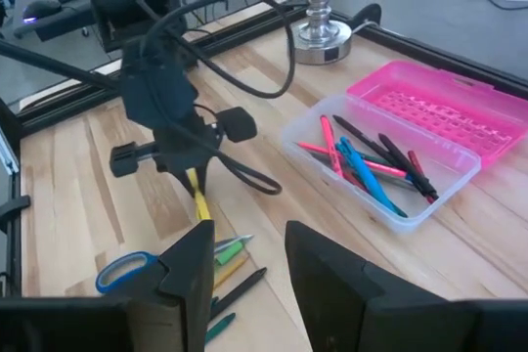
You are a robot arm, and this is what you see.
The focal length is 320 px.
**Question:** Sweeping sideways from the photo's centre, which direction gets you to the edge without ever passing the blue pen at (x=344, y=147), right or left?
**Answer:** left

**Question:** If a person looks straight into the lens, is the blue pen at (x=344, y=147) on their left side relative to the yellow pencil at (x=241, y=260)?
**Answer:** yes

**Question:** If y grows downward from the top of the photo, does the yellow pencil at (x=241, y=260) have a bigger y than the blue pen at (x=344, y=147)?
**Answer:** yes

